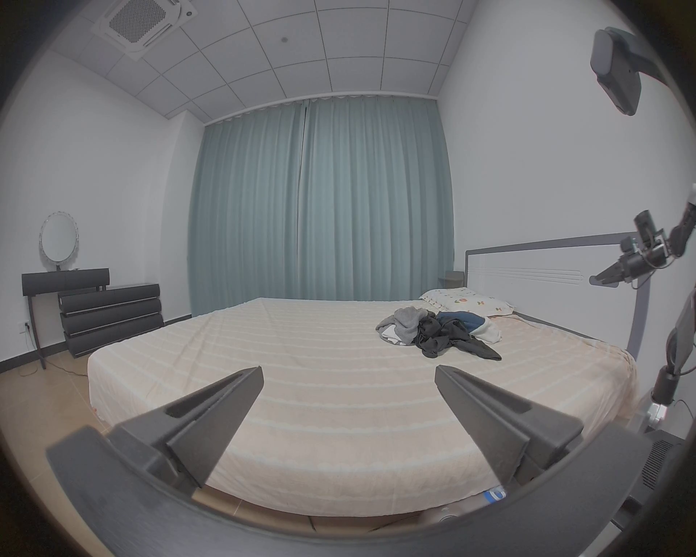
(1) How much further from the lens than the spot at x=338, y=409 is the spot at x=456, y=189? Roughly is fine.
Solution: roughly 4 feet
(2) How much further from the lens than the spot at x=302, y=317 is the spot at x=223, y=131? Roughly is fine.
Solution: roughly 3 feet
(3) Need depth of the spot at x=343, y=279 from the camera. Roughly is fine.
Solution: roughly 6 feet
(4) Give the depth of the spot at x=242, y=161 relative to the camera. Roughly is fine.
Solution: roughly 6 feet
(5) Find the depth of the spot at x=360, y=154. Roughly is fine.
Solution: roughly 6 feet
